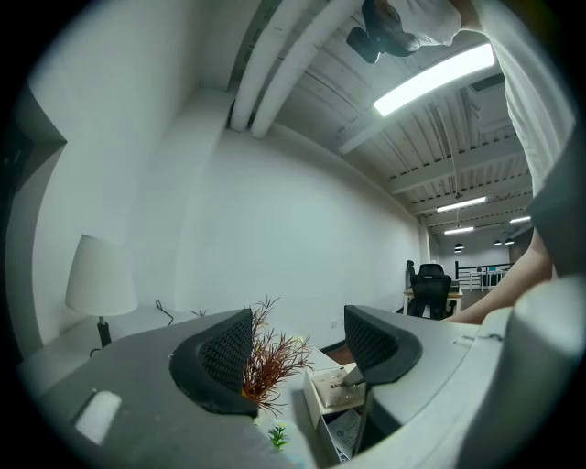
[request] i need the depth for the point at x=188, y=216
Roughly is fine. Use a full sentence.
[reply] From the lens, the point at x=188, y=216 is about 30 inches away.
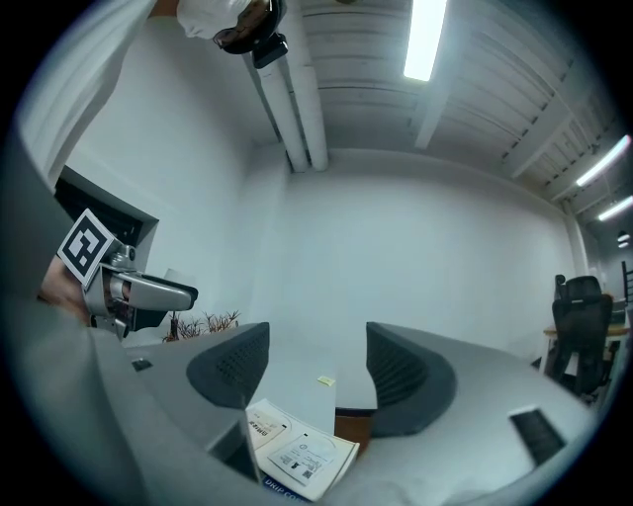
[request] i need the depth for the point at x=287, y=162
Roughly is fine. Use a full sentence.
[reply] From the lens, the point at x=287, y=162 is about 57 inches away.
